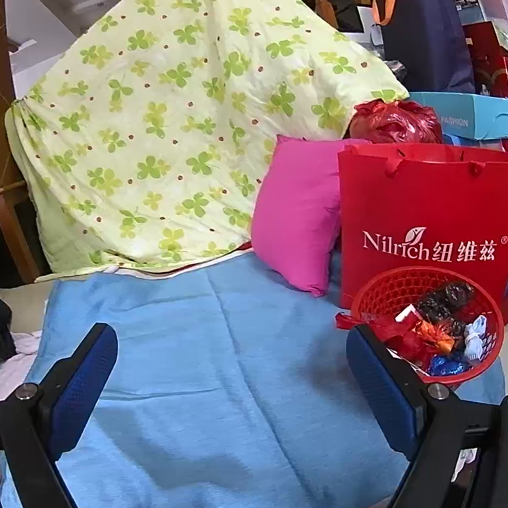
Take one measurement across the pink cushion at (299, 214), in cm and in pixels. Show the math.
True size ≈ 34.7 cm
Edge pixels: (283, 275), (320, 140)
Apparent size = √((320 - 283)² + (275 - 140)²) = 140 px
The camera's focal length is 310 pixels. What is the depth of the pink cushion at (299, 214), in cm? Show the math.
Distance from the camera = focal length × true size / apparent size = 310 × 34.7 / 140 = 76.8 cm
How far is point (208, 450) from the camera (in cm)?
37.9
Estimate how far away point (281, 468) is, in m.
0.33
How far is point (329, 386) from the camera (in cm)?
44.0
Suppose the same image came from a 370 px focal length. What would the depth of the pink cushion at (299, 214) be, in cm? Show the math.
Distance from the camera = focal length × true size / apparent size = 370 × 34.7 / 140 = 91.7 cm
